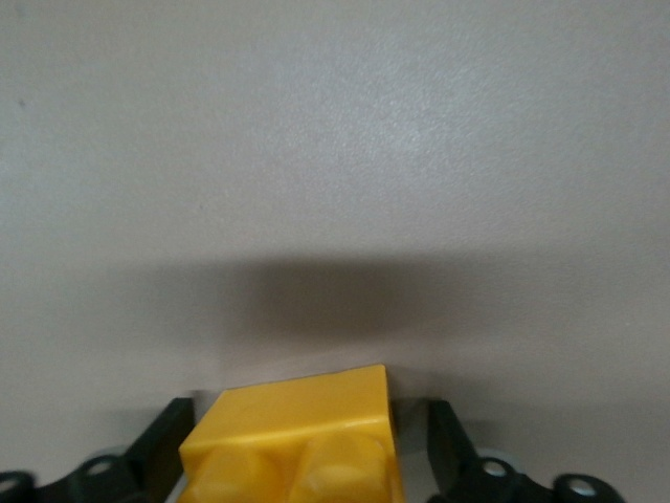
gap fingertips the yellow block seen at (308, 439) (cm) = 4.6
